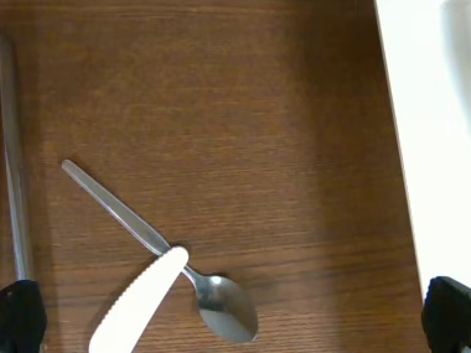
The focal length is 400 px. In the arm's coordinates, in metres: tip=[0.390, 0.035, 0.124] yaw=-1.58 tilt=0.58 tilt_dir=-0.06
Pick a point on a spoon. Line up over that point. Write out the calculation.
Spoon: at (228, 312)
Spot straight below the gripper: (226, 246)
Gap right in the image ≈ 0.001 m
Gap up in the image ≈ -0.033 m
Image right, in the arm's axes = (cos(yaw), sin(yaw)) = (cos(-1.58), sin(-1.58)) = (-0.009, -1.000)
Image up, in the arm's axes = (-sin(yaw), cos(yaw)) = (1.000, -0.009)
Move = gap right · image right + gap up · image up = 0.001 · (-0.009, -1.000) + (-0.033) · (1.000, -0.009) = (-0.033, -0.001) m
New position = tip + move = (0.390, 0.035) + (-0.033, -0.001) = (0.357, 0.034) m
Length of the move = √((-0.033)² + (-0.001)²) = 0.033 m
Lined up already (within 0.02 m)? 0.033 ≥ 0.02, so no
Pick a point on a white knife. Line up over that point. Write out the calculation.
White knife: at (120, 328)
Spot straight below the gripper: (226, 246)
Gap right in the image ≈ -0.057 m
Gap up in the image ≈ -0.045 m
Image right, in the arm's axes = (cos(yaw), sin(yaw)) = (cos(-1.58), sin(-1.58)) = (-0.009, -1.000)
Image up, in the arm's axes = (-sin(yaw), cos(yaw)) = (1.000, -0.009)
Move = gap right · image right + gap up · image up = -0.057 · (-0.009, -1.000) + (-0.045) · (1.000, -0.009) = (-0.044, 0.057) m
New position = tip + move = (0.390, 0.035) + (-0.044, 0.057) = (0.346, 0.092) m
Length of the move = √((-0.044)² + 0.057²) = 0.072 m
Lined up already (within 0.02 m)? 0.072 ≥ 0.02, so no
